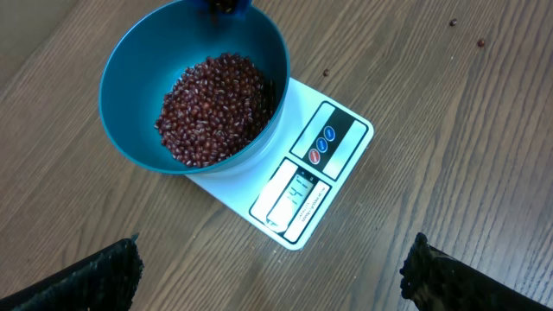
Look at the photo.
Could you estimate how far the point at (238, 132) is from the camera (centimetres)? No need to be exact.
26 cm
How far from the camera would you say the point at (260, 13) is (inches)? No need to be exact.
9 in
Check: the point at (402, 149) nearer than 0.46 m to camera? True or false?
true
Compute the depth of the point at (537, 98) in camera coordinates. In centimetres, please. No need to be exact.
28 cm
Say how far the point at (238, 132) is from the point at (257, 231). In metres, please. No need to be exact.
0.10 m
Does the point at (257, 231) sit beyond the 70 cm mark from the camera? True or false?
false
